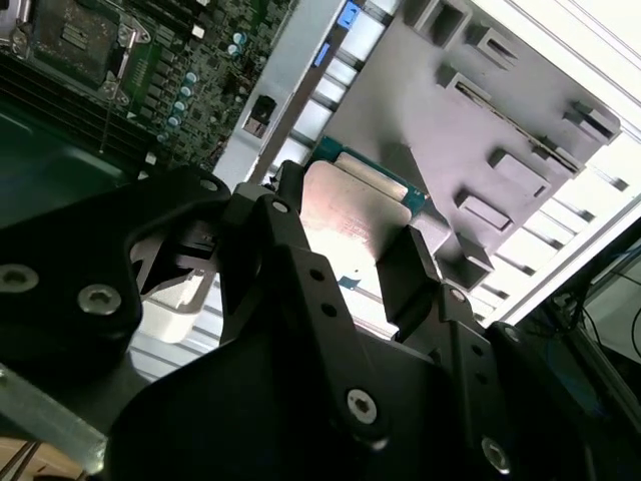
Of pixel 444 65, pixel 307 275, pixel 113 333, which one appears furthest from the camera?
pixel 444 65

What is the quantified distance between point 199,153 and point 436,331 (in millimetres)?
301

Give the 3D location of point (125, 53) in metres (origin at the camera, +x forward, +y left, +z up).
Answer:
(0.306, 0.151, 0.143)

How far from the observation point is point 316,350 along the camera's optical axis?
6.9 cm

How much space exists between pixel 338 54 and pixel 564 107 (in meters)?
0.197

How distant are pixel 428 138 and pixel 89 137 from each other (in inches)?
11.82

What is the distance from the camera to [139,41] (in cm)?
30.6

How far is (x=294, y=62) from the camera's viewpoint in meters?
0.173

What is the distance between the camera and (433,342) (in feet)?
0.340

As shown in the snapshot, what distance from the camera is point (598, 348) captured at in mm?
1144

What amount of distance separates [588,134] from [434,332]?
0.319 m

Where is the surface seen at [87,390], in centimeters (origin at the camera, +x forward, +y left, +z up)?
(6.1, 3.6, -2.4)

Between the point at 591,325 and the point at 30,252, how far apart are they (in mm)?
1446

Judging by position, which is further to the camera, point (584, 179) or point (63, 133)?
point (584, 179)

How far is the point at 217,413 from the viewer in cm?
6.1

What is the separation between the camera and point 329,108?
0.349 meters

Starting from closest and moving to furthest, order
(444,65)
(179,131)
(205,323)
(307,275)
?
(307,275) < (444,65) < (179,131) < (205,323)

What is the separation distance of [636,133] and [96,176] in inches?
18.87

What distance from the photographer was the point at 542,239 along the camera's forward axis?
41.0 cm

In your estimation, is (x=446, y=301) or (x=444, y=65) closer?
(x=446, y=301)

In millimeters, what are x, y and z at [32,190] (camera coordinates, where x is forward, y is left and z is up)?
(293, 214, 35)

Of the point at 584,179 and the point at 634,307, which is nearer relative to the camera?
the point at 584,179

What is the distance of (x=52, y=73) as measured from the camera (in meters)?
0.320
